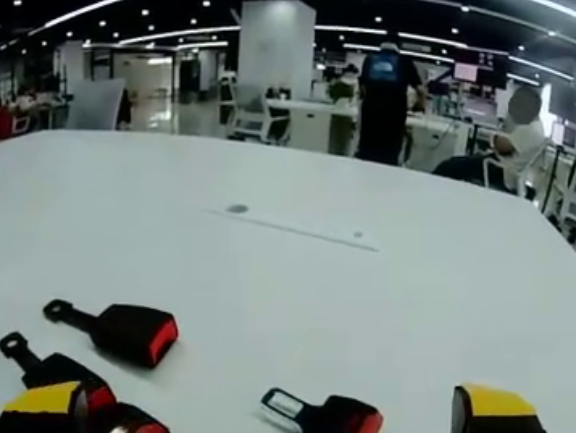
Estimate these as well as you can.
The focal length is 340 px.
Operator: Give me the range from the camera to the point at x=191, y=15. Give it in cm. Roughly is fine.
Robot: It's roughly 548 centimetres from the lens.
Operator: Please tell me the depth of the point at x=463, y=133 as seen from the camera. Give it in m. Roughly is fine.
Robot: It's roughly 2.91 metres from the lens.
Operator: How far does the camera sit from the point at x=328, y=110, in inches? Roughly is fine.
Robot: Estimated at 118 inches.
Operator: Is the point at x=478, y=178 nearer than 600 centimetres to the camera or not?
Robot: Yep.
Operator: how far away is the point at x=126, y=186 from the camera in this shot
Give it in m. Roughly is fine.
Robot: Close to 0.69 metres.
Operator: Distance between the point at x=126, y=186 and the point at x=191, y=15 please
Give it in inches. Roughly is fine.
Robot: Looks like 246 inches.
